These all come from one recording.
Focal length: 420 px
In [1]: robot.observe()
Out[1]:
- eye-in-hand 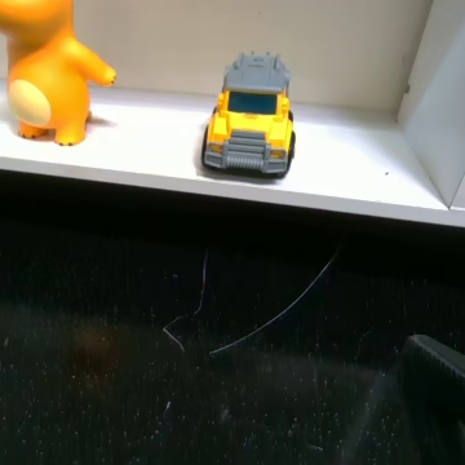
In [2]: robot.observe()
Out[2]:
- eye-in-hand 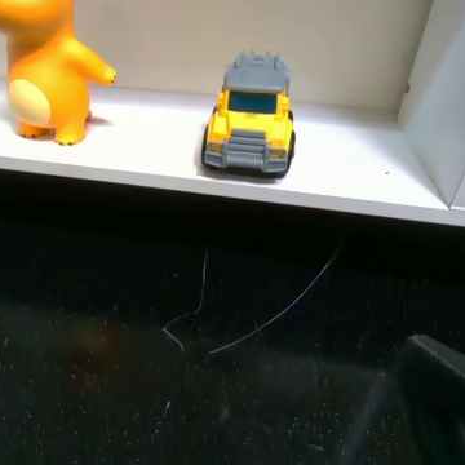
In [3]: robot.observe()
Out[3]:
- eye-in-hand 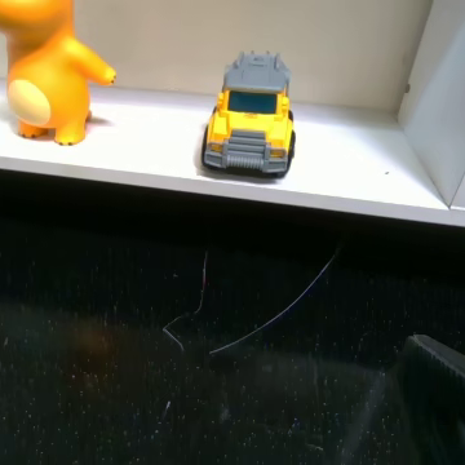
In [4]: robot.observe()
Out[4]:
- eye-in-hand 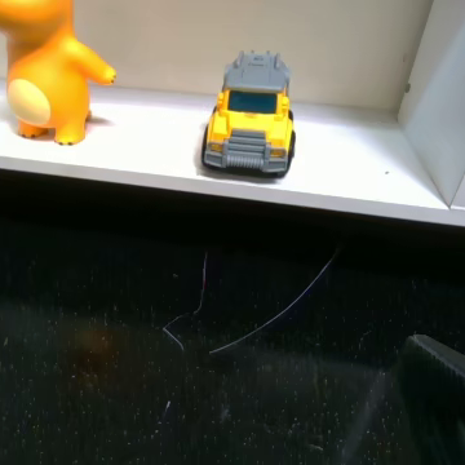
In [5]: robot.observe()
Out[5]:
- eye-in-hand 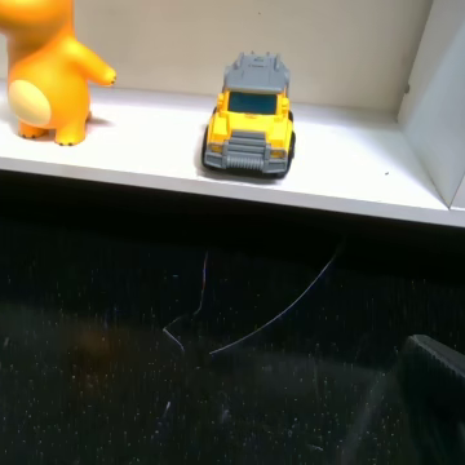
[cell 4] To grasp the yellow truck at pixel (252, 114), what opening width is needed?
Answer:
5.1 cm.
